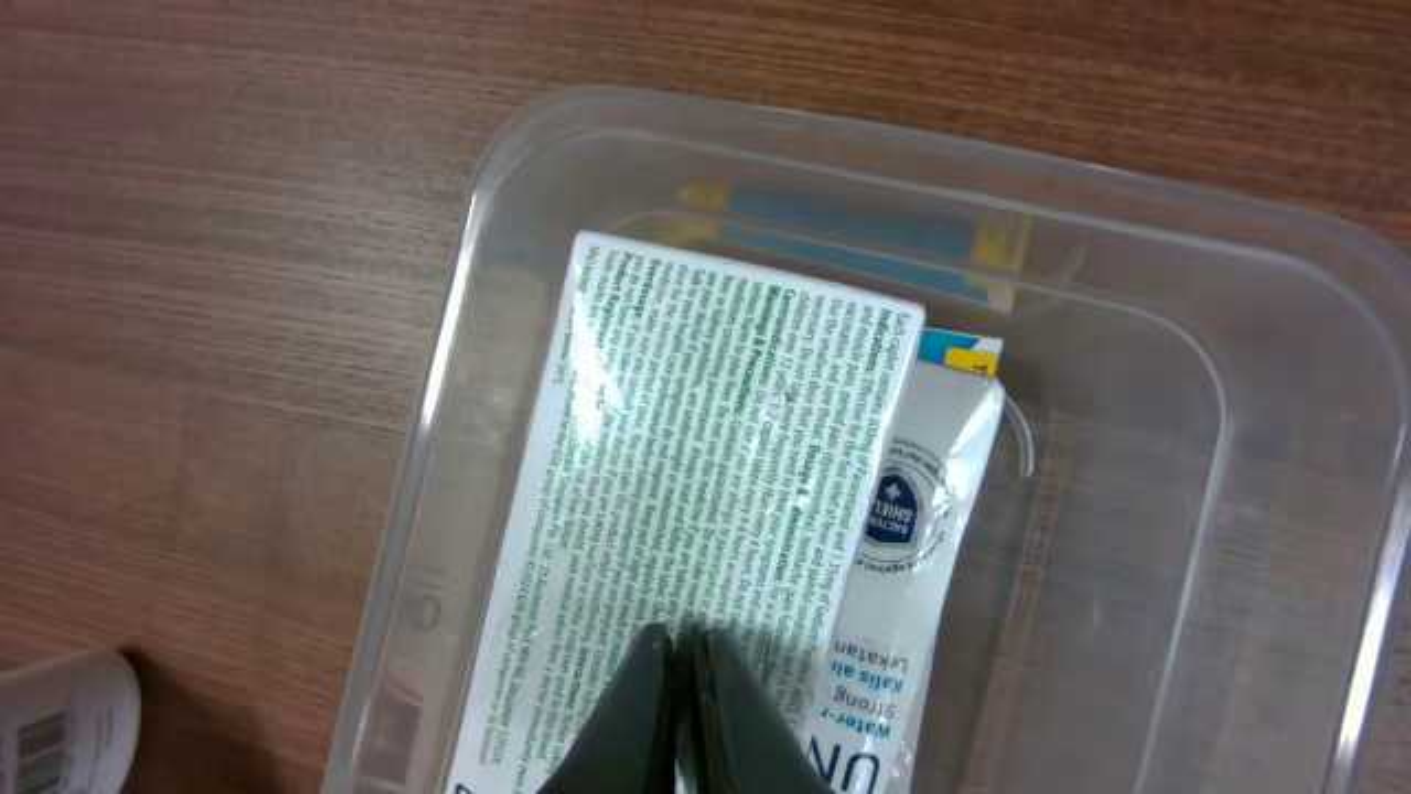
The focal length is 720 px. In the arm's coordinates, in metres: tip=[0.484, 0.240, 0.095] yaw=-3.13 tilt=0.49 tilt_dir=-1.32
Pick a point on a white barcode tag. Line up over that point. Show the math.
White barcode tag: at (56, 724)
Spot straight below the gripper: (748, 539)
Gap right in the picture ≈ -0.192 m
Gap up in the picture ≈ -0.053 m
Picture right, in the arm's axes = (cos(yaw), sin(yaw)) = (cos(-3.13), sin(-3.13)) = (-1.000, -0.012)
Picture up, in the arm's axes = (-sin(yaw), cos(yaw)) = (0.012, -1.000)
Move = gap right · picture right + gap up · picture up = -0.192 · (-1.000, -0.012) + (-0.053) · (0.012, -1.000) = (0.191, 0.055) m
Goal = tip + move = (0.484, 0.240) + (0.191, 0.055) = (0.675, 0.295) m
Distance to move = √(0.191² + 0.055²) = 0.199 m
Lined up already (within 0.02 m)? 0.199 ≥ 0.02, so no
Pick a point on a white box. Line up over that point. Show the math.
White box: at (706, 442)
Spot straight below the gripper: (748, 539)
Gap right in the picture ≈ 0.001 m
Gap up in the picture ≈ 0.029 m
Picture right, in the arm's axes = (cos(yaw), sin(yaw)) = (cos(-3.13), sin(-3.13)) = (-1.000, -0.012)
Picture up, in the arm's axes = (-sin(yaw), cos(yaw)) = (0.012, -1.000)
Move = gap right · picture right + gap up · picture up = 0.001 · (-1.000, -0.012) + 0.029 · (0.012, -1.000) = (-0.001, -0.029) m
Goal = tip + move = (0.484, 0.240) + (-0.001, -0.029) = (0.483, 0.211) m
Distance to move = √((-0.001)² + (-0.029)²) = 0.029 m
Lined up already (within 0.02 m)? 0.029 ≥ 0.02, so no
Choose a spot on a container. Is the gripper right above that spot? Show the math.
Container: at (885, 151)
Spot straight below the gripper: (748, 539)
Gap right in the picture ≈ 0.038 m
Gap up in the picture ≈ 0.108 m
Picture right, in the arm's axes = (cos(yaw), sin(yaw)) = (cos(-3.13), sin(-3.13)) = (-1.000, -0.012)
Picture up, in the arm's axes = (-sin(yaw), cos(yaw)) = (0.012, -1.000)
Move = gap right · picture right + gap up · picture up = 0.038 · (-1.000, -0.012) + 0.108 · (0.012, -1.000) = (-0.037, -0.108) m
Goal = tip + move = (0.484, 0.240) + (-0.037, -0.108) = (0.447, 0.132) m
Distance to move = √((-0.037)² + (-0.108)²) = 0.114 m
Lined up (within 0.02 m)? 0.114 ≥ 0.02, so no
